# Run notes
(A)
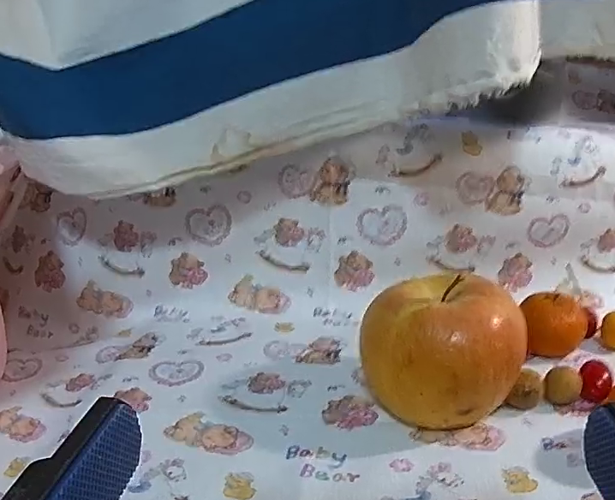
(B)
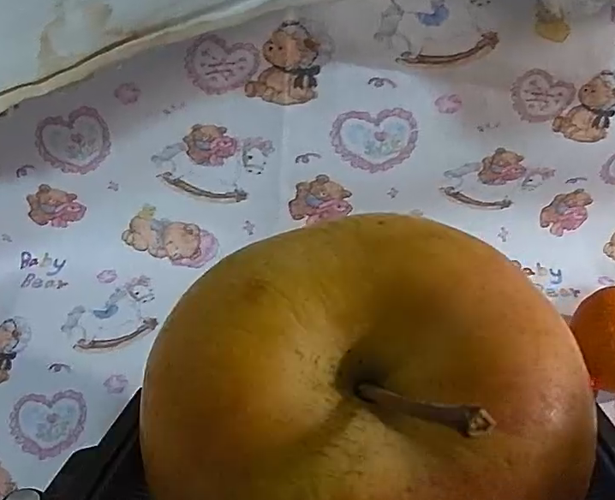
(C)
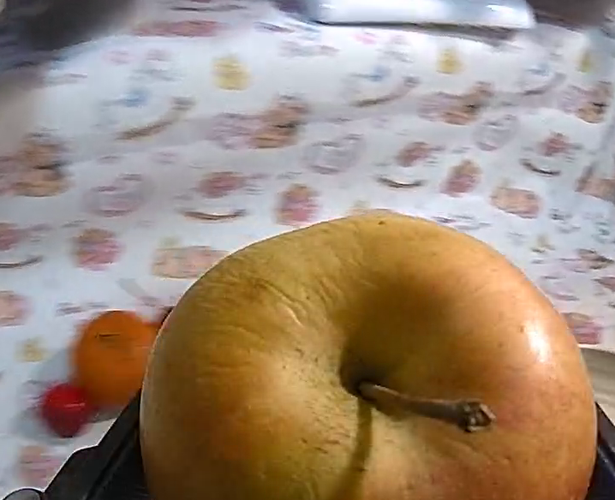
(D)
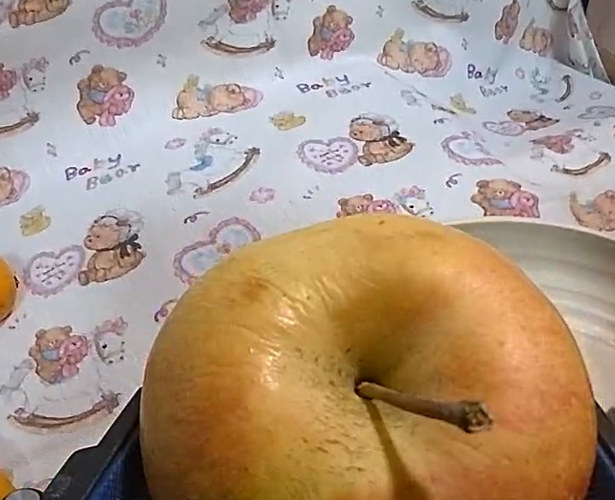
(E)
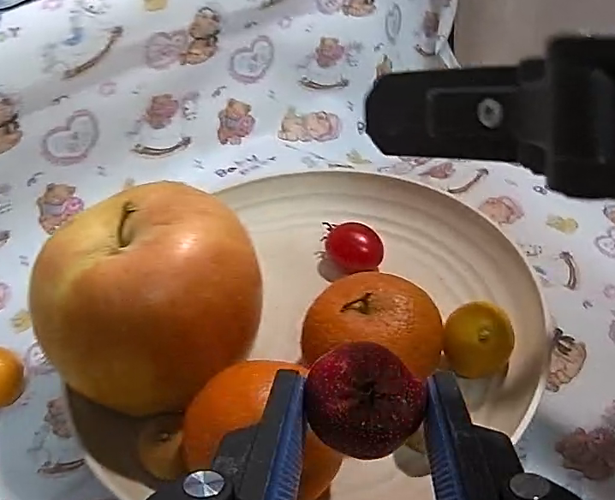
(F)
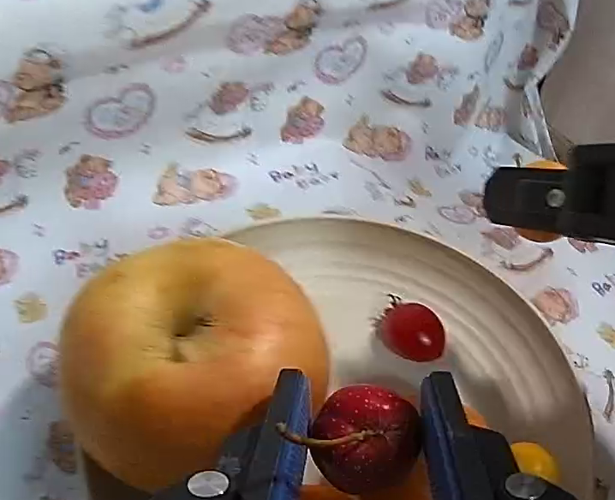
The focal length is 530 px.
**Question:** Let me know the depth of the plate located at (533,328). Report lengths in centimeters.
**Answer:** 21.7 cm

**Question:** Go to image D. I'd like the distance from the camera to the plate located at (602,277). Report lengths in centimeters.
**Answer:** 16.7 cm

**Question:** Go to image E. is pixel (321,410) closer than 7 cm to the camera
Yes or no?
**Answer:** No

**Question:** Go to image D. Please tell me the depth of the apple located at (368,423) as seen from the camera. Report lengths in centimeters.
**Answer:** 7.2 cm

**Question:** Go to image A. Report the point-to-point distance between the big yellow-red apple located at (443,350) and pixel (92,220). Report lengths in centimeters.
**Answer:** 30.7 cm

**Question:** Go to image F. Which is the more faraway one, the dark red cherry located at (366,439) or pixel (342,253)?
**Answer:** Pixel (342,253)

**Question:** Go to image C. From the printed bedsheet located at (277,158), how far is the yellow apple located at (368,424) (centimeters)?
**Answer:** 24.9 cm

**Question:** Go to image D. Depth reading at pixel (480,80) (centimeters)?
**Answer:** 33.6 cm

